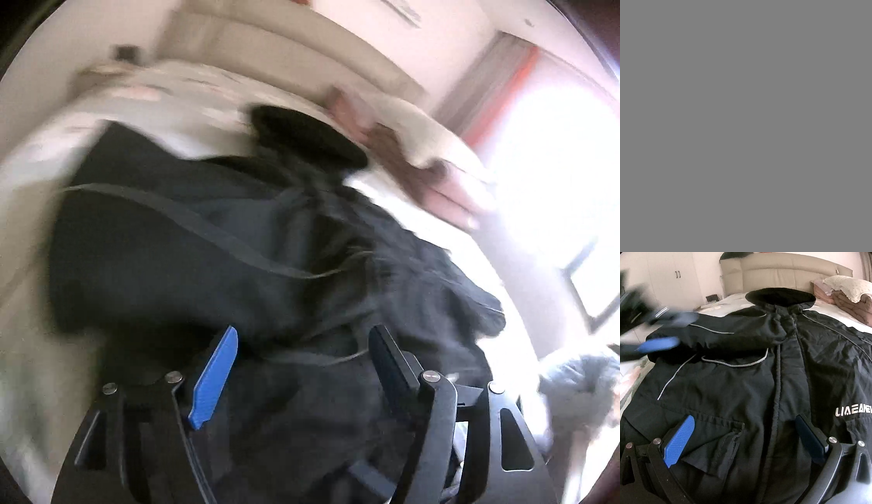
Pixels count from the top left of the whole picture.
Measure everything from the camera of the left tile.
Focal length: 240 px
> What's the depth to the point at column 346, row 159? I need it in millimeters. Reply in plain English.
The point at column 346, row 159 appears at a camera distance of 475mm.
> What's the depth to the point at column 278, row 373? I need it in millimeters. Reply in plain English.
The point at column 278, row 373 appears at a camera distance of 166mm.
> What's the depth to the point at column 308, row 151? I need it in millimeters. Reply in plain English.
The point at column 308, row 151 appears at a camera distance of 442mm.
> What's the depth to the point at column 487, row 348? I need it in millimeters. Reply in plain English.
The point at column 487, row 348 appears at a camera distance of 416mm.
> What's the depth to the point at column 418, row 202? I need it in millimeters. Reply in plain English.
The point at column 418, row 202 appears at a camera distance of 831mm.
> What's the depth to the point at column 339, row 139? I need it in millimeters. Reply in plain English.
The point at column 339, row 139 appears at a camera distance of 452mm.
